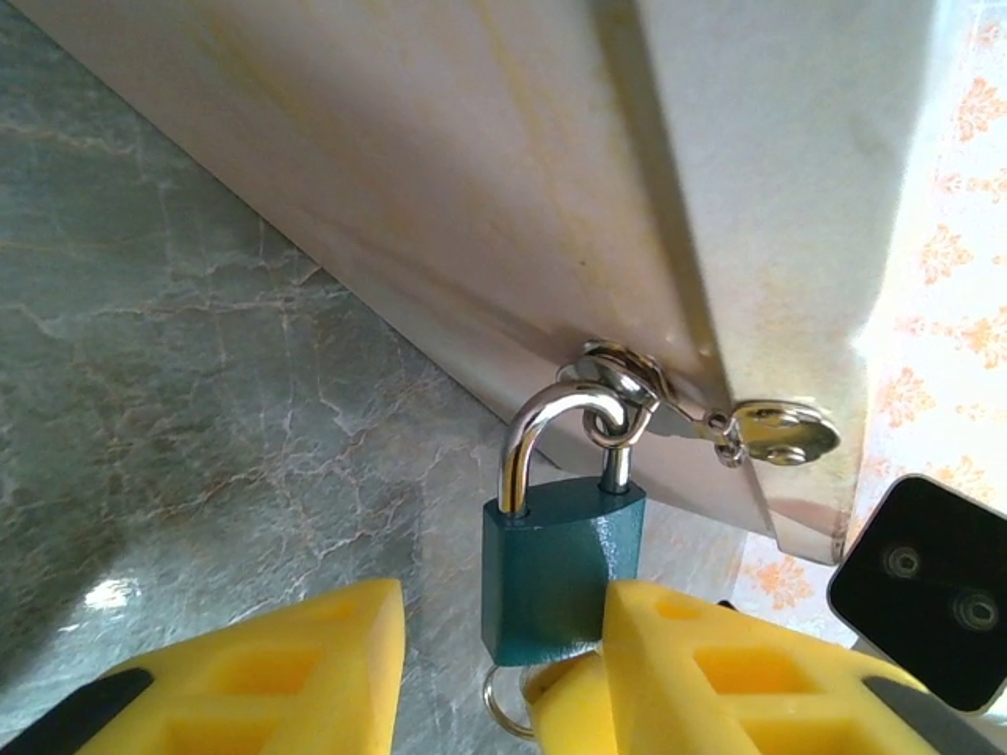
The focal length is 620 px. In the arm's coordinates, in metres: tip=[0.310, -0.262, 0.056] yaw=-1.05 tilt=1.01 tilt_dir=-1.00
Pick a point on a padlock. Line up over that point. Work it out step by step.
Padlock: at (559, 568)
Spot straight below the gripper: (503, 607)
Gap right in the image ≈ 0.007 m
Gap up in the image ≈ 0.005 m
Image right, in the arm's axes = (cos(yaw), sin(yaw)) = (cos(-1.05), sin(-1.05)) = (0.498, -0.867)
Image up, in the arm's axes = (-sin(yaw), cos(yaw)) = (0.867, 0.498)
Move = gap right × image right + gap up × image up = 0.007 × (0.498, -0.867) + 0.005 × (0.867, 0.498) = (0.008, -0.004) m
Target = tip + move = (0.310, -0.262) + (0.008, -0.004) = (0.318, -0.266) m
Distance to move = √(0.008² + (-0.004)²) = 0.009 m
Lined up before moving (within 0.02 m)? 0.009 < 0.02, so yes
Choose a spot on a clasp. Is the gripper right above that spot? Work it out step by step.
Clasp: at (622, 386)
Spot straight below the gripper: (503, 607)
Gap right in the image ≈ 0.015 m
Gap up in the image ≈ 0.033 m
Image right, in the arm's axes = (cos(yaw), sin(yaw)) = (cos(-1.05), sin(-1.05)) = (0.498, -0.867)
Image up, in the arm's axes = (-sin(yaw), cos(yaw)) = (0.867, 0.498)
Move = gap right × image right + gap up × image up = 0.015 × (0.498, -0.867) + 0.033 × (0.867, 0.498) = (0.036, 0.003) m
Target = tip + move = (0.310, -0.262) + (0.036, 0.003) = (0.346, -0.259) m
Distance to move = √(0.036² + 0.003²) = 0.036 m
Lined up (within 0.02 m)? 0.036 ≥ 0.02, so no
